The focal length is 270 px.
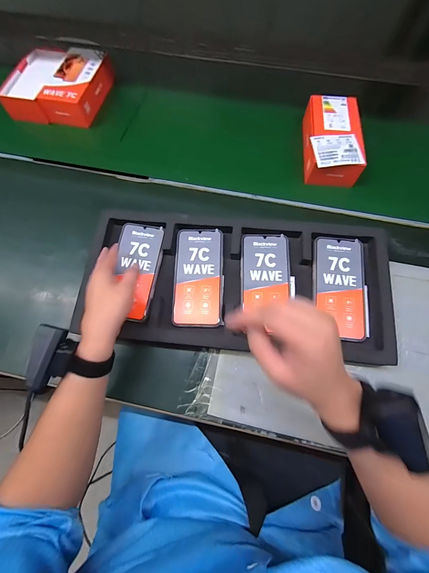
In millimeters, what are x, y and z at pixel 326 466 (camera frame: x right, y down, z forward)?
(207, 332, 496)

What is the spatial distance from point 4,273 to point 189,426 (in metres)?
0.441

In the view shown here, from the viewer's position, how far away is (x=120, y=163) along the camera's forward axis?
2.074ft

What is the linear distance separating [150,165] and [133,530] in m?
0.698

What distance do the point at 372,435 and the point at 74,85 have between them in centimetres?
76.5

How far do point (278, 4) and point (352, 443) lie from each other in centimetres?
167.5

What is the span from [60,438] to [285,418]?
0.300 meters

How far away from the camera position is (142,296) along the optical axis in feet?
1.421

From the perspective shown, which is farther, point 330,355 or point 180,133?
point 180,133

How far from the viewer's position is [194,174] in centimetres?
73.1

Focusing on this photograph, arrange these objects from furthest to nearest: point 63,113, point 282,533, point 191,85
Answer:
point 191,85
point 63,113
point 282,533

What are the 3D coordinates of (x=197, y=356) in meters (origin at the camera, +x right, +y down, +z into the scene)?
(-0.026, 0.110, 0.423)

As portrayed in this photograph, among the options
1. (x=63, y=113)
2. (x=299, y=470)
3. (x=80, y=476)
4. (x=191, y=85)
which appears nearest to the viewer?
(x=80, y=476)

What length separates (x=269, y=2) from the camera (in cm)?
117.9

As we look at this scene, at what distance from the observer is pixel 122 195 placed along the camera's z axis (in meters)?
0.496

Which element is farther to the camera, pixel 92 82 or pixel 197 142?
pixel 197 142

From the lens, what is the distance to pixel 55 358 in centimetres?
30.3

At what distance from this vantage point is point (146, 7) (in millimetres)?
1026

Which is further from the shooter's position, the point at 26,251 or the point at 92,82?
the point at 92,82

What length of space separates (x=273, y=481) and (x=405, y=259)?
0.456m

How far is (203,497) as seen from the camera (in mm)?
392

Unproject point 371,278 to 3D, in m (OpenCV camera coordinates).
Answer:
(0.254, -0.013, 0.434)

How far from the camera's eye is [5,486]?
29.1 centimetres
